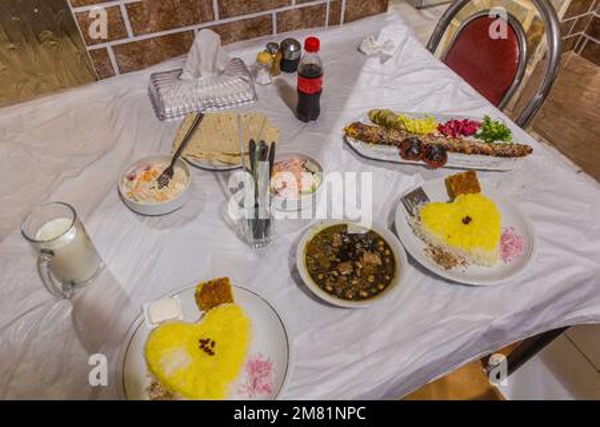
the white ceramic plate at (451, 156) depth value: 0.916 m
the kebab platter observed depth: 0.920 m
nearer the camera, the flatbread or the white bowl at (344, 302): the white bowl
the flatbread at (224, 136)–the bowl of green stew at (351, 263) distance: 0.340 m
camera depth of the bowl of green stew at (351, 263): 0.751 m
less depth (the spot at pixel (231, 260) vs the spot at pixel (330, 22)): the spot at pixel (231, 260)
